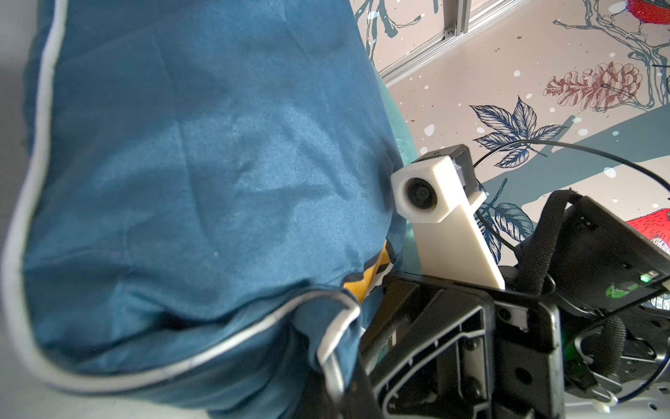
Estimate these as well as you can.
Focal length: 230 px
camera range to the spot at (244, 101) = 8.1 cm
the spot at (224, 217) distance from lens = 7.0 cm
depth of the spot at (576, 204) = 15.8 cm
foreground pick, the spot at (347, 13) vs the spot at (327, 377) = the spot at (327, 377)
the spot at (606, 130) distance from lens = 55.4 cm
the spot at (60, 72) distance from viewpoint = 7.7 cm
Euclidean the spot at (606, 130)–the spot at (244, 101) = 83.7 cm
